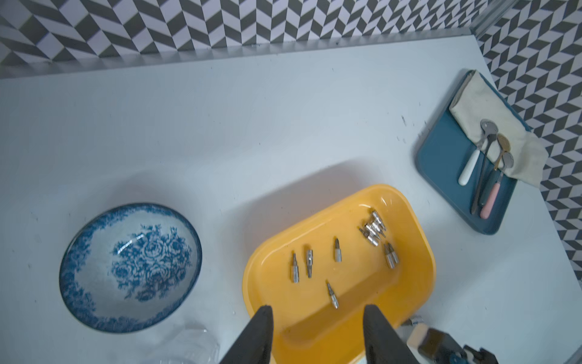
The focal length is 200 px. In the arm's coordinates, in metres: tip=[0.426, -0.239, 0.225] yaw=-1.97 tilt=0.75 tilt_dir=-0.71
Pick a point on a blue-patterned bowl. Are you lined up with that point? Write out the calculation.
Blue-patterned bowl: at (132, 263)
Going straight down, the gripper lands at: (260, 262)
Gap right in the picture ≈ -0.148 m
Gap up in the picture ≈ 0.004 m
Picture right, in the arm's axes = (cos(yaw), sin(yaw)) = (cos(-1.97), sin(-1.97)) = (-0.389, -0.921)
Picture up, in the arm's axes = (-sin(yaw), cos(yaw)) = (0.921, -0.389)
Move = gap right · picture right + gap up · picture up = -0.148 · (-0.389, -0.921) + 0.004 · (0.921, -0.389) = (0.061, 0.135) m
Target = tip + move = (0.426, -0.239) + (0.061, 0.135) = (0.487, -0.104) m
Distance to move = √(0.061² + 0.135²) = 0.148 m
Lined up (within 0.02 m)? 0.148 ≥ 0.02, so no
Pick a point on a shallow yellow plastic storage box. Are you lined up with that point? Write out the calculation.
Shallow yellow plastic storage box: at (318, 334)
Going straight down, the gripper lands at: (260, 262)
Gap right in the picture ≈ 0.082 m
Gap up in the picture ≈ -0.090 m
Picture right, in the arm's axes = (cos(yaw), sin(yaw)) = (cos(-1.97), sin(-1.97)) = (-0.389, -0.921)
Picture up, in the arm's axes = (-sin(yaw), cos(yaw)) = (0.921, -0.389)
Move = gap right · picture right + gap up · picture up = 0.082 · (-0.389, -0.921) + (-0.090) · (0.921, -0.389) = (-0.115, -0.041) m
Target = tip + move = (0.426, -0.239) + (-0.115, -0.041) = (0.311, -0.280) m
Distance to move = √((-0.115)² + (-0.041)²) = 0.122 m
Lined up (within 0.02 m)? 0.122 ≥ 0.02, so no
